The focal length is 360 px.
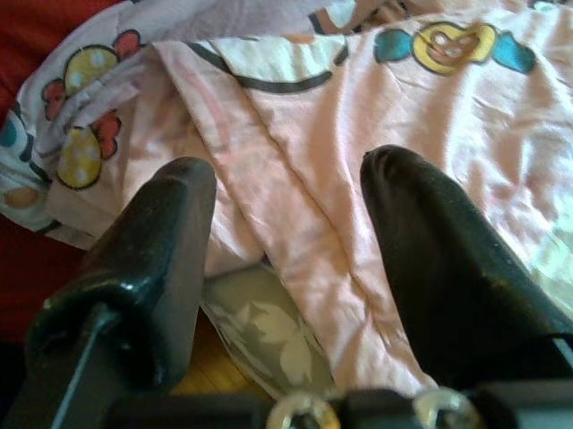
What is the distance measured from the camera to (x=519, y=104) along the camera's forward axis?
288 mm

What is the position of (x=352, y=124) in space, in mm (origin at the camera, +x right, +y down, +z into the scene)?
(57, -72, 294)

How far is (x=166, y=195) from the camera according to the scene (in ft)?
0.23

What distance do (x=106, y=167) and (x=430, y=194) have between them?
0.32 meters

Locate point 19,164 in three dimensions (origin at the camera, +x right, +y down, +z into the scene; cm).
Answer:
(-26.4, -4.9, 35.8)

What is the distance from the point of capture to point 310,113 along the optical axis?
0.30m

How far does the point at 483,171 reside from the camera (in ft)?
0.90

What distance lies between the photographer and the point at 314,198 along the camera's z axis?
27.9 centimetres

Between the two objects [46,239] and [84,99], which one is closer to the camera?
[84,99]

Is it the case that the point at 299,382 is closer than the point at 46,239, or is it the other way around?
the point at 299,382

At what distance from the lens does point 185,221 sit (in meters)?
0.07

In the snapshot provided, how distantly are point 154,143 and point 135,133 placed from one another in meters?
0.02

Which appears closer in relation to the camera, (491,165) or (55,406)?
(55,406)

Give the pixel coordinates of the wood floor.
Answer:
(209, 371)

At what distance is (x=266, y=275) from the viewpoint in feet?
0.98

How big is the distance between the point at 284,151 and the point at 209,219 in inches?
8.27

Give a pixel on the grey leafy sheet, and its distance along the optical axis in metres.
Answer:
[269,334], 0.305 metres

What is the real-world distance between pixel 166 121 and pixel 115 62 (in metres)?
0.12

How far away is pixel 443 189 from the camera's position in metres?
0.07
